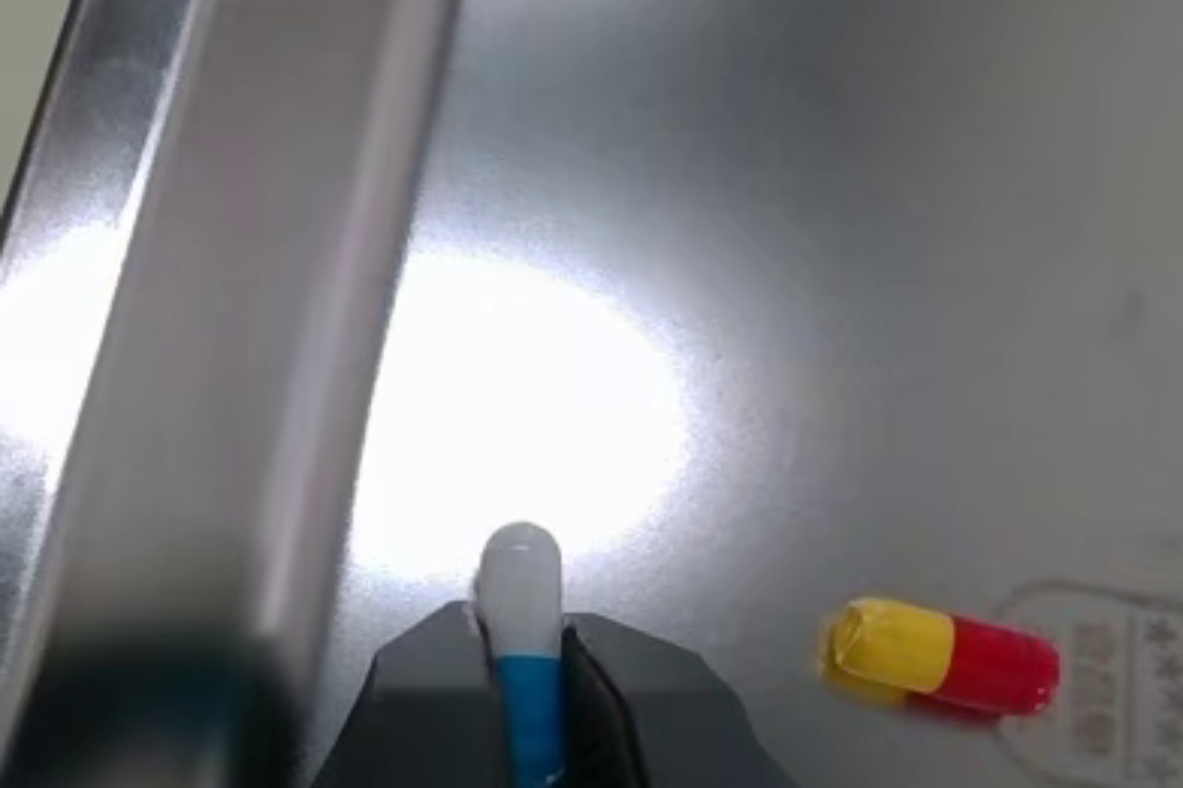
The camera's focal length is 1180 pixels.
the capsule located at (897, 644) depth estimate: 10.8 cm
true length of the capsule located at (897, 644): 2.3 cm
